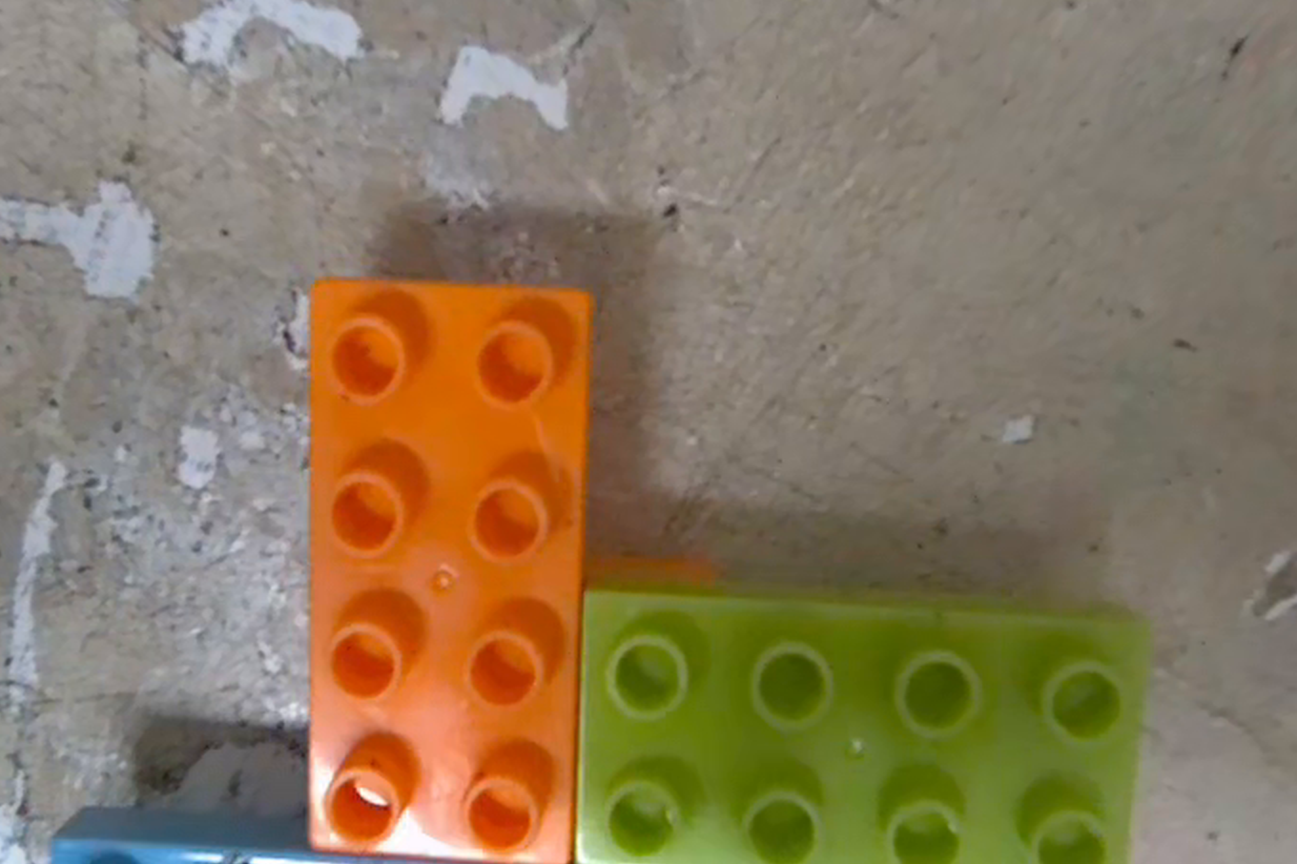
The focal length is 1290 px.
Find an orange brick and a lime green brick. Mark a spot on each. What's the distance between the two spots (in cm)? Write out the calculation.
Orange brick: at (445, 367), depth: about 14.4 cm
Lime green brick: at (840, 740), depth: about 14.7 cm
Gap in the image plane: about 6.0 cm
Depth gap = 14.7 - 14.4 = 0.3 cm
Straight-line distance = sqrt(gap in the image plane^2 + depth gap^2) = sqrt(6.0^2 + 0.3^2) = 6.0 cm
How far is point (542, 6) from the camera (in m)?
0.156
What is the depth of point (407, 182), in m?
0.160
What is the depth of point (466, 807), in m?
0.147
